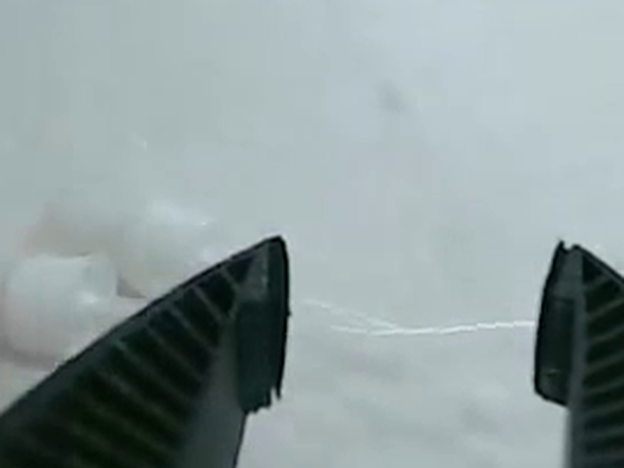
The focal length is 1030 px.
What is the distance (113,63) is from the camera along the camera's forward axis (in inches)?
13.30

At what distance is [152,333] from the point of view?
0.380 feet

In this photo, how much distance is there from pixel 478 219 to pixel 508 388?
5.0 centimetres

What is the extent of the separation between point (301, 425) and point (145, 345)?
0.442ft

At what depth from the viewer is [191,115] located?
0.32 m

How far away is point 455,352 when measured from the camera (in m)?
0.25

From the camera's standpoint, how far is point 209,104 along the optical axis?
318 millimetres

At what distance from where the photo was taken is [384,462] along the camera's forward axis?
237 mm

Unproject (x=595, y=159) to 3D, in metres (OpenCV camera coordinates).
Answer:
(0.077, -0.020, 0.279)

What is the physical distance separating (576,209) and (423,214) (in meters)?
0.04

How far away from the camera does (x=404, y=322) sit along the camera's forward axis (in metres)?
0.26

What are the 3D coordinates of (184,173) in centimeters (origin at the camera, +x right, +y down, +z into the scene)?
(-3.7, -1.8, 30.1)

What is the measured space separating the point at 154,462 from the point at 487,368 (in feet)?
0.52

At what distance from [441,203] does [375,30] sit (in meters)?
0.08

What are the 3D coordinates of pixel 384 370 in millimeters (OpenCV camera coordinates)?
(17, 32, 250)

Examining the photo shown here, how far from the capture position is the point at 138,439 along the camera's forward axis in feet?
0.33

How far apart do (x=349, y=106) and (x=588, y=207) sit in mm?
78

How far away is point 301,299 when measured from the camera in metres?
0.27
